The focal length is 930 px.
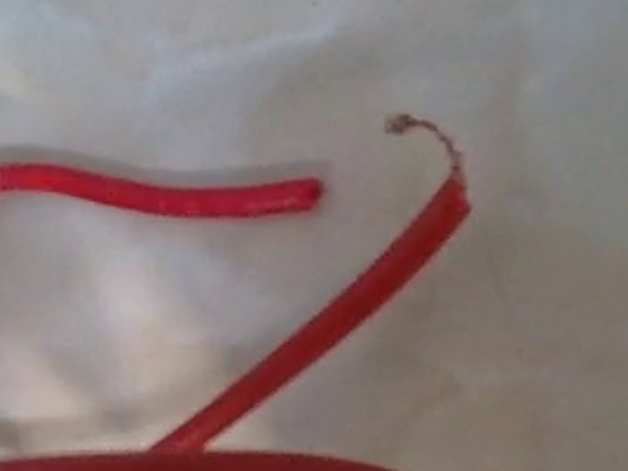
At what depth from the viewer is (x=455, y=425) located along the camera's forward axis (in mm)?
87

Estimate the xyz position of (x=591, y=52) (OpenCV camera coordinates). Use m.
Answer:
(0.023, -0.015, 0.078)

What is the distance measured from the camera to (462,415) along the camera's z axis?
87 mm

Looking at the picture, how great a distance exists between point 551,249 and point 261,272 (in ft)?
0.095

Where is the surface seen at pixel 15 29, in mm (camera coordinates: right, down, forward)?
(-31, -21, 101)

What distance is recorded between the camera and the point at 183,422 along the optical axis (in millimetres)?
99

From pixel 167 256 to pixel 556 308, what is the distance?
0.133 ft

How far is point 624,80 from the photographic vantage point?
0.077 meters

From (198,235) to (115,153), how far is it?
1.2 cm

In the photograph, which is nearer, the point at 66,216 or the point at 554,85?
the point at 554,85

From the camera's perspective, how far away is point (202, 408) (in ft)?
0.322

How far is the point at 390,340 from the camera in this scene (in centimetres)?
8.9

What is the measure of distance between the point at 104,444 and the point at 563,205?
59 millimetres

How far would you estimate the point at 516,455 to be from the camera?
3.35 inches

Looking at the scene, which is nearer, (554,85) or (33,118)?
(554,85)

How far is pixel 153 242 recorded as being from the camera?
9.8 cm

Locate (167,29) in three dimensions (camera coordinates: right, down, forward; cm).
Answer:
(-1.4, -2.0, 9.4)

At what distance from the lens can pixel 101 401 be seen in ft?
0.343

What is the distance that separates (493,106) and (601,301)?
1.9 centimetres
